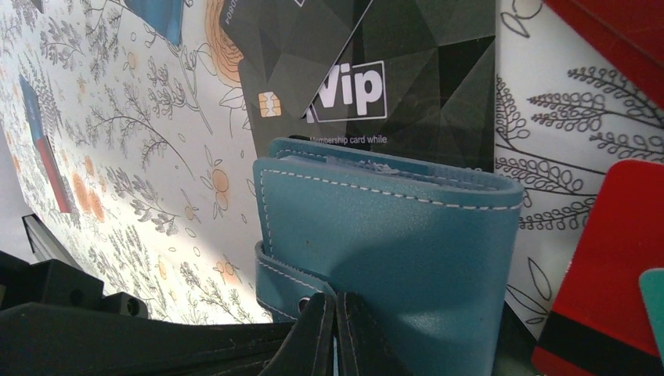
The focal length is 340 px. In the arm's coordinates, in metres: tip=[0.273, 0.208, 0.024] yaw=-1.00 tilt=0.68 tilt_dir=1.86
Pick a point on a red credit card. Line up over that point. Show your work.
Red credit card: at (596, 338)
Spot straight below the gripper: (376, 283)
Gap right in the image ~ 0.057 m
Gap up in the image ~ 0.009 m (measured parallel to the ground, though from here the point appears below the landing spot)
Image right, in the arm's axes = (cos(yaw), sin(yaw)) = (cos(-1.00), sin(-1.00)) = (0.540, -0.841)
Image up, in the arm's axes = (-sin(yaw), cos(yaw)) = (0.841, 0.540)
Move = gap right * image right + gap up * image up = 0.057 * (0.540, -0.841) + 0.009 * (0.841, 0.540) = (0.038, -0.043) m
Goal = tip + move = (0.273, 0.208) + (0.038, -0.043) = (0.311, 0.165) m
Length of the move = sqrt(0.038**2 + (-0.043)**2) = 0.057 m
Lined up to begin with (within 0.02 m)? 0.057 >= 0.02, so no
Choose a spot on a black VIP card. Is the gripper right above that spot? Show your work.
Black VIP card: at (289, 34)
Spot straight below the gripper: (376, 283)
Gap right in the image ~ -0.030 m
Gap up in the image ~ 0.077 m
Image right, in the arm's axes = (cos(yaw), sin(yaw)) = (cos(-1.00), sin(-1.00)) = (0.540, -0.841)
Image up, in the arm's axes = (-sin(yaw), cos(yaw)) = (0.841, 0.540)
Move = gap right * image right + gap up * image up = -0.030 * (0.540, -0.841) + 0.077 * (0.841, 0.540) = (0.049, 0.067) m
Goal = tip + move = (0.273, 0.208) + (0.049, 0.067) = (0.322, 0.275) m
Length of the move = sqrt(0.049**2 + 0.067**2) = 0.083 m
Lined up (within 0.02 m)? 0.083 >= 0.02, so no
